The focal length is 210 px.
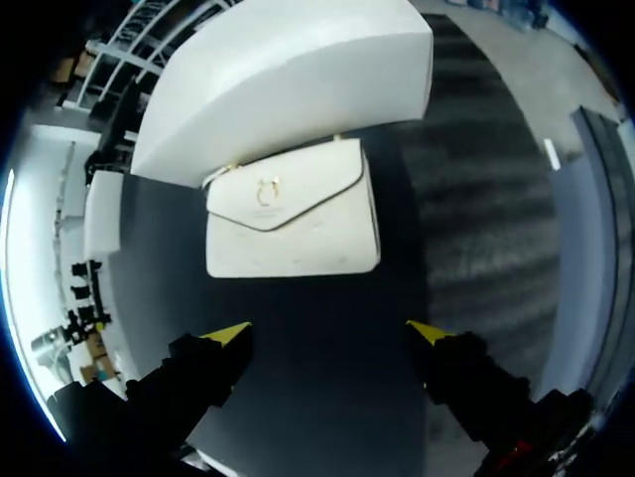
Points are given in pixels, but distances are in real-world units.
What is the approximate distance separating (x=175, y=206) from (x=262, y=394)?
0.402 metres

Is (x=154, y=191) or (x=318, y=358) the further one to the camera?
(x=154, y=191)

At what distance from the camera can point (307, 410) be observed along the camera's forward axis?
0.874ft

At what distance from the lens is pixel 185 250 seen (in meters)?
0.336

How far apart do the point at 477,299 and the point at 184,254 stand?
0.475 m

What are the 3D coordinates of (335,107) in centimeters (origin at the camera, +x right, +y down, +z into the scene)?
(0.8, -15.0, 19.2)

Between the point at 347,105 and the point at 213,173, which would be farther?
the point at 213,173

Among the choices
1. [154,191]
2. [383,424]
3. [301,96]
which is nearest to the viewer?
[301,96]

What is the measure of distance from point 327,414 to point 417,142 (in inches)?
15.90

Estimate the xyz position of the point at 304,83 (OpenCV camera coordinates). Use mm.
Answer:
(-22, -147, 148)

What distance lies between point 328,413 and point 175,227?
1.462 ft

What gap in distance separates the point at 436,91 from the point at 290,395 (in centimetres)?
49.4

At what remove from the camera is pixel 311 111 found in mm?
194

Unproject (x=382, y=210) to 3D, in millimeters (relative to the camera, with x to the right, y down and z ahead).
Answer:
(61, -42, 228)

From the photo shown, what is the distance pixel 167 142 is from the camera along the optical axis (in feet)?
0.559

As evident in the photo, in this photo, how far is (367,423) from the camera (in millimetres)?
237

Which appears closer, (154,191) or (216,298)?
(216,298)

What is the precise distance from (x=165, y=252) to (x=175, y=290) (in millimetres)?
87

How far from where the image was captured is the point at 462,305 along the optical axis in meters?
0.201

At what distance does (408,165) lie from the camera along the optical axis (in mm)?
217

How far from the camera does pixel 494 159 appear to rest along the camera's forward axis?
18.0 cm

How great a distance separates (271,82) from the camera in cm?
13.8

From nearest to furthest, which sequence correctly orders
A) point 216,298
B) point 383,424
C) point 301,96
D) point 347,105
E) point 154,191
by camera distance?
point 301,96, point 347,105, point 383,424, point 216,298, point 154,191
